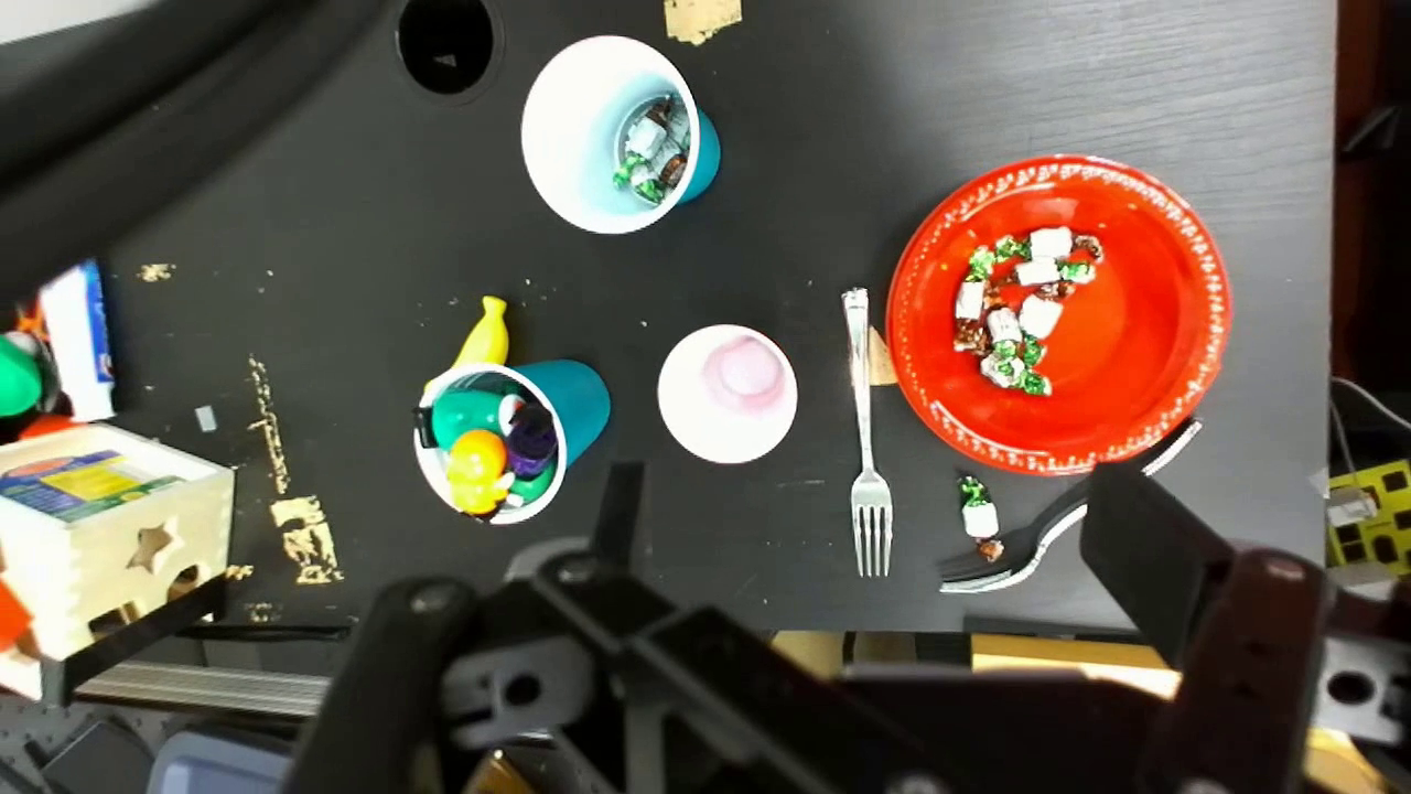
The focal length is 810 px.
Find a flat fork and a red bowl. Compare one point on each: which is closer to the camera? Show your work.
Flat fork: at (865, 440), depth ≈ 53.7 cm
Red bowl: at (1158, 343), depth ≈ 46.5 cm
Depths: 46.5 < 53.7
Closer to the camera: red bowl
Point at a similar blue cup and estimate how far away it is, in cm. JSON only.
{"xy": [578, 407], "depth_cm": 51.9}
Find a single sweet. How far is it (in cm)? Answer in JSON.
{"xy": [980, 517], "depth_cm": 53.1}
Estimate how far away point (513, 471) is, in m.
0.46
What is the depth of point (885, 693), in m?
0.09
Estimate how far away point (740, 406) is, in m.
0.52
